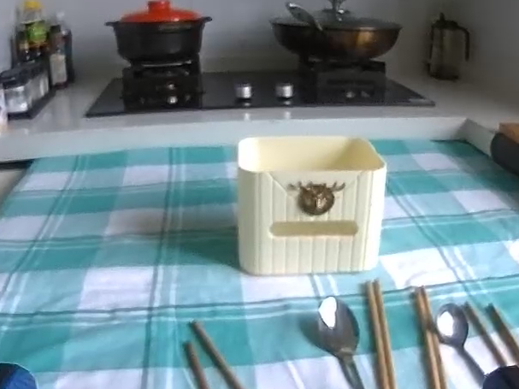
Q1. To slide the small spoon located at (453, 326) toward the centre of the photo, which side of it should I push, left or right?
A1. right

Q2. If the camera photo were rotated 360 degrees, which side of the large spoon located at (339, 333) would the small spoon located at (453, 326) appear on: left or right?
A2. right

